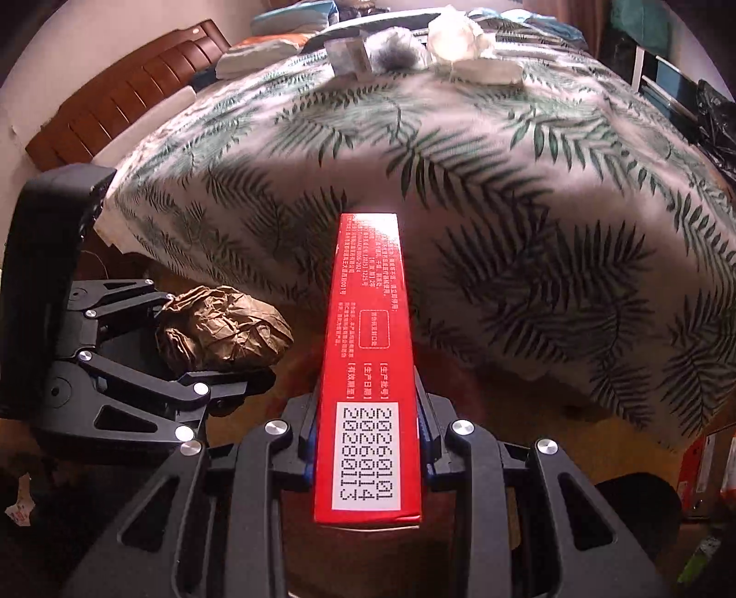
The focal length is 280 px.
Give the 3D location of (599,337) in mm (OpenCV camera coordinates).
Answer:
(197, 27, 175)

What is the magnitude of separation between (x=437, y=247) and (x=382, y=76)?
0.906ft

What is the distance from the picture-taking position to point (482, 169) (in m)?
0.14

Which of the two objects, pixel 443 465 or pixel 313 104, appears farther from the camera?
pixel 313 104

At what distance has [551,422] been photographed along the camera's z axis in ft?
1.62

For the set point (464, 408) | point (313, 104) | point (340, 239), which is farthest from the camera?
point (464, 408)

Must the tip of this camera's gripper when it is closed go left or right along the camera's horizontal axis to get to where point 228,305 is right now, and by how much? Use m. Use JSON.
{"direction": "left", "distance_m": 0.073}

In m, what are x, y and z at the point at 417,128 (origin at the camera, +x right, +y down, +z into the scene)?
(0.039, -0.127, 0.172)

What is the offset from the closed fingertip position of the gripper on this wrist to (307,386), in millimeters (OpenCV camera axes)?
(-87, 87, 287)

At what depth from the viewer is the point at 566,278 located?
0.15m

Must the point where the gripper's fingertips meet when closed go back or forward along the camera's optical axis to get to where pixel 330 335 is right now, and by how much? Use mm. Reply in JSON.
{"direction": "back", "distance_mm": 32}

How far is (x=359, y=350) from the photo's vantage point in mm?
93

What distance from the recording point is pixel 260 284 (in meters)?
0.39

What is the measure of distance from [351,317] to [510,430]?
23.25 inches

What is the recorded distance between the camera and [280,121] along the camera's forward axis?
0.826ft

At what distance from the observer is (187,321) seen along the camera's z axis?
128 mm

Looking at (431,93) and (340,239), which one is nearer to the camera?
(340,239)

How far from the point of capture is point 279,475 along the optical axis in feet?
0.21

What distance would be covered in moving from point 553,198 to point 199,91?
1.80 metres

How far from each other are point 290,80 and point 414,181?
464mm

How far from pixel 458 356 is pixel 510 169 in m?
0.22

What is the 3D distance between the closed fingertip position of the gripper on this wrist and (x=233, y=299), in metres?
0.08

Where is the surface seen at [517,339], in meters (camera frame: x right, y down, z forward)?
(0.138, 0.030, 0.227)

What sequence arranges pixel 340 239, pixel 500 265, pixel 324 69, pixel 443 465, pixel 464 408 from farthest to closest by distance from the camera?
pixel 324 69 > pixel 464 408 > pixel 500 265 > pixel 340 239 > pixel 443 465

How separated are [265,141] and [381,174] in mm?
142

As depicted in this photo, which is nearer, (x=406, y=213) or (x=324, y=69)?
(x=406, y=213)

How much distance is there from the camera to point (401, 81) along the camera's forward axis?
253mm
